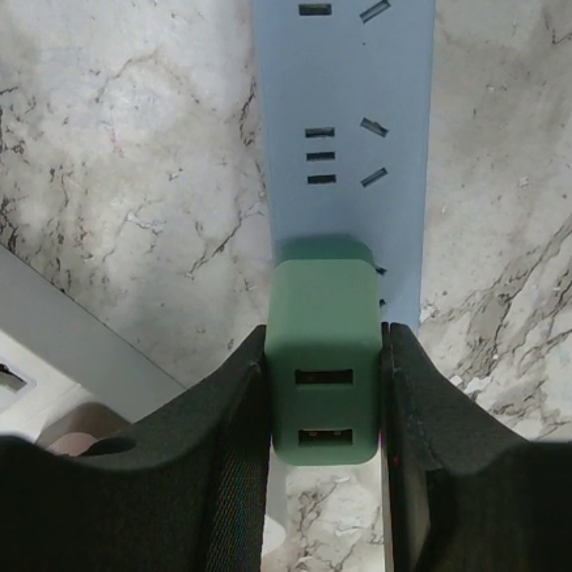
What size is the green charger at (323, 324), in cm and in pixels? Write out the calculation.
Physical span ≈ 6.1 cm
Edge pixels: (323, 238), (323, 464)
Apparent span = 464 - 238 = 226 px
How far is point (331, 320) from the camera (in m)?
0.12
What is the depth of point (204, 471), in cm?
6.8
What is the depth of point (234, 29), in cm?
15.7
